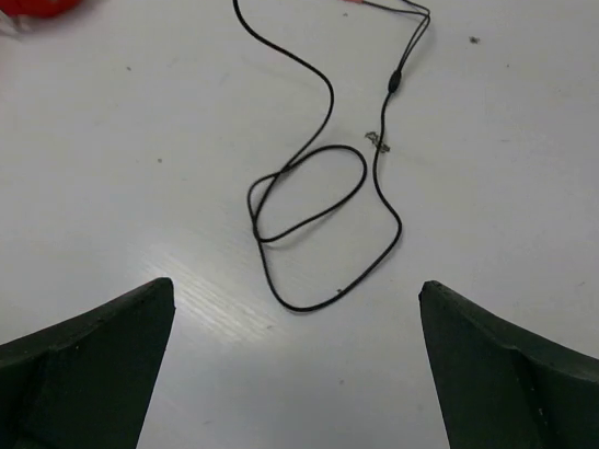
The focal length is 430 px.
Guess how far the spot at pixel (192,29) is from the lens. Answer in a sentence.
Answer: In camera coordinates, the spot at pixel (192,29) has a depth of 19.2 inches.
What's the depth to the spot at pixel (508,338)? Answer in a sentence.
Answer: The distance from the camera to the spot at pixel (508,338) is 3.6 inches.
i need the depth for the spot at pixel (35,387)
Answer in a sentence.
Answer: As far as I can tell, the spot at pixel (35,387) is 3.0 inches from the camera.
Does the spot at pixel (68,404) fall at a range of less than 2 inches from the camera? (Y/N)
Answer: N.
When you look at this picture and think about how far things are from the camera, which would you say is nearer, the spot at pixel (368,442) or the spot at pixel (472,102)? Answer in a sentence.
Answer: Of the spot at pixel (368,442) and the spot at pixel (472,102), the lower depth value goes to the spot at pixel (368,442).
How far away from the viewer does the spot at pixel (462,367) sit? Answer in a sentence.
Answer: Seen from the camera, the spot at pixel (462,367) lies at a depth of 4.2 inches.
